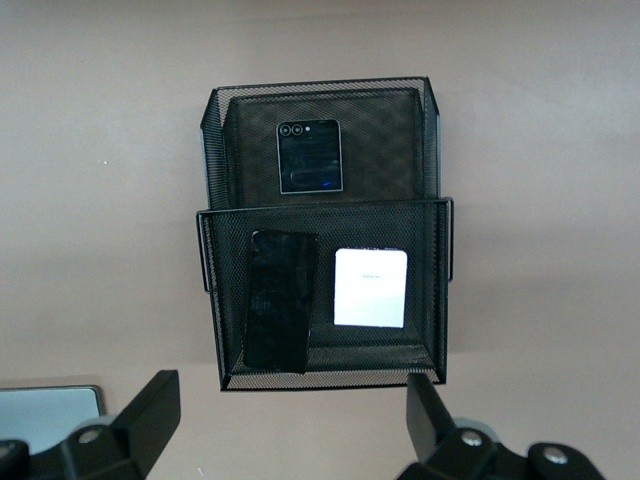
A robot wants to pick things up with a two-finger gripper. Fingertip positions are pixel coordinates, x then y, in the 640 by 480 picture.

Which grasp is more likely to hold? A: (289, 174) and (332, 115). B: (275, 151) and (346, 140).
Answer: B

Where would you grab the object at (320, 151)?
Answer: [[274, 159], [348, 157]]

